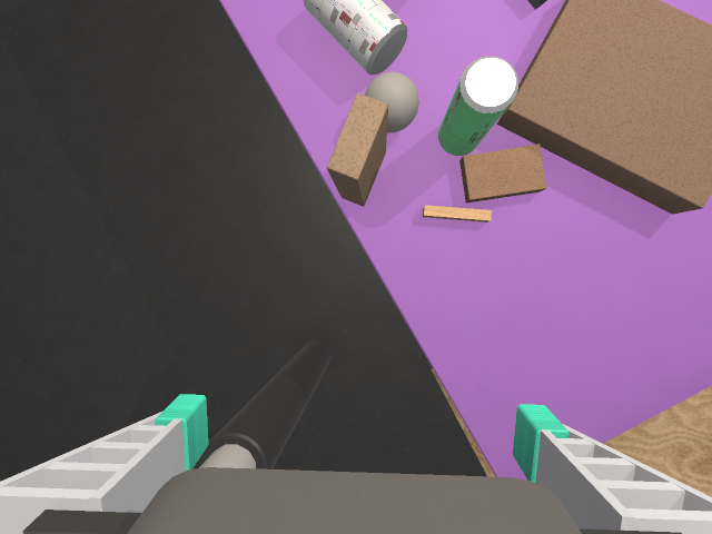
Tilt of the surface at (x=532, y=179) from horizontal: 0°
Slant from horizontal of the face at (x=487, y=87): 0°
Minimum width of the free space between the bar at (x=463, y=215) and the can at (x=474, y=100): 3 inches
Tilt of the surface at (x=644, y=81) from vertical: 90°
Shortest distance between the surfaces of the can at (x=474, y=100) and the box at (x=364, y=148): 3 inches
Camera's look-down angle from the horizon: 86°
